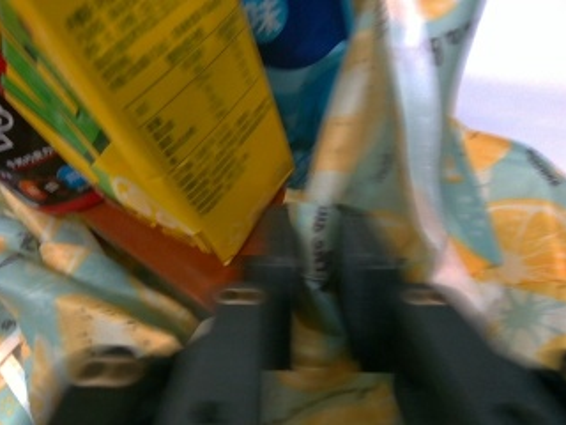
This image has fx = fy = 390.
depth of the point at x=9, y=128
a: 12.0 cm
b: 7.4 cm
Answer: a
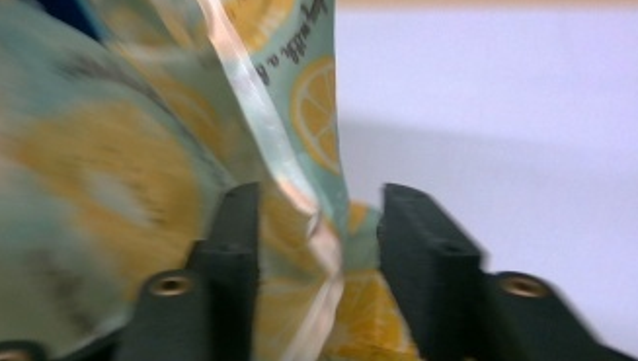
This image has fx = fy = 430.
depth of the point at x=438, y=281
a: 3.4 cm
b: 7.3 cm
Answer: b
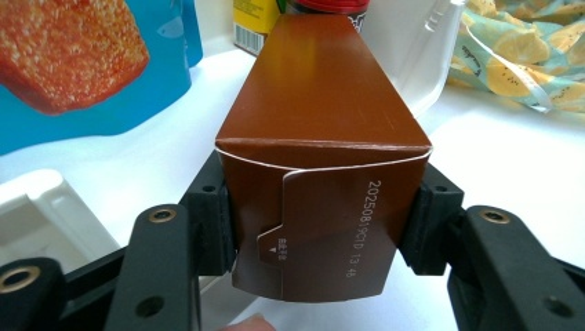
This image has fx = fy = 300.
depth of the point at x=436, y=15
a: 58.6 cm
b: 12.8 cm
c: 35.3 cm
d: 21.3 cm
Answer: d
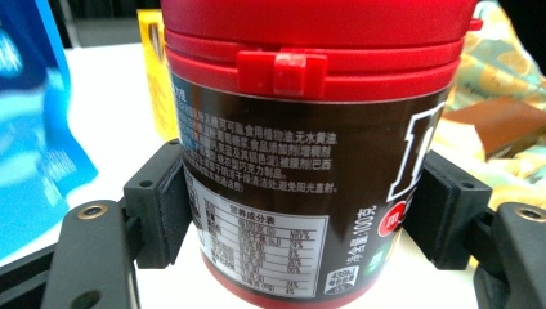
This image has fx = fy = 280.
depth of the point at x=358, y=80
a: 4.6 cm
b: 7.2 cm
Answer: a
